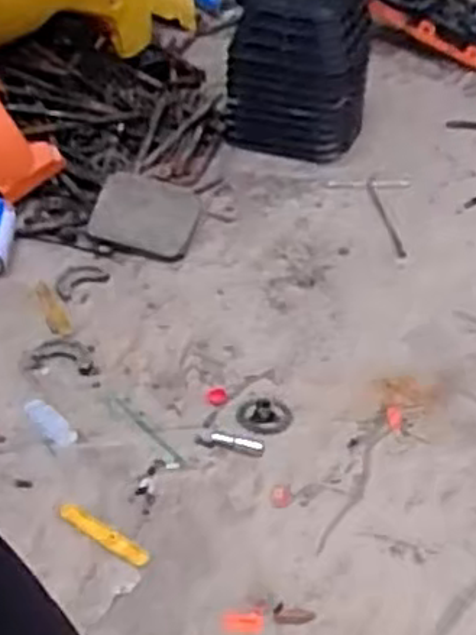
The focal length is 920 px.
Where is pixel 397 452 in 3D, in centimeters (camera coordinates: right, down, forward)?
(23.9, 20.1, 136.0)

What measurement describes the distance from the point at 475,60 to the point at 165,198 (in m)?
1.130

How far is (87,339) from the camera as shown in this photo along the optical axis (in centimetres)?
151.0

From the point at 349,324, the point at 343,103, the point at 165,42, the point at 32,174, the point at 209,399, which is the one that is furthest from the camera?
the point at 165,42

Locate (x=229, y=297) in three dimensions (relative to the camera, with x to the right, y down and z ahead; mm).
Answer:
(-14, -33, 1634)

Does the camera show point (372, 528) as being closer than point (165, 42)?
Yes

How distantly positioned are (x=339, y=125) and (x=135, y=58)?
0.459m

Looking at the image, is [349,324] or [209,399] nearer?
[209,399]

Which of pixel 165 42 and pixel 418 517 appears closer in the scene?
pixel 418 517

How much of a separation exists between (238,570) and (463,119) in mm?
1460

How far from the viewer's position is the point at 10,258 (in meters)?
1.677

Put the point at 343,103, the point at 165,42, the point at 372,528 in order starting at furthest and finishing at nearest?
the point at 165,42 → the point at 343,103 → the point at 372,528

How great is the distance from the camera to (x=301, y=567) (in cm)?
118.7

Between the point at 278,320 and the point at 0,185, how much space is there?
585 mm

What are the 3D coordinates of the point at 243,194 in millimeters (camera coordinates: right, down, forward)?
(14, -244, 1918)

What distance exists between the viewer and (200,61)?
7.671 ft

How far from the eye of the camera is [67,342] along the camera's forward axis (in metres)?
1.503

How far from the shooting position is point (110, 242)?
170.3cm

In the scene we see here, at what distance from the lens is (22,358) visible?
1.484 metres

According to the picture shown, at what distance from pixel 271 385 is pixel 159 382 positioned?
176 millimetres

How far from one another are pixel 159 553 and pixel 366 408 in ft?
1.360

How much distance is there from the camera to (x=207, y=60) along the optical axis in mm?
2330

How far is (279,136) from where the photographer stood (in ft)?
6.613
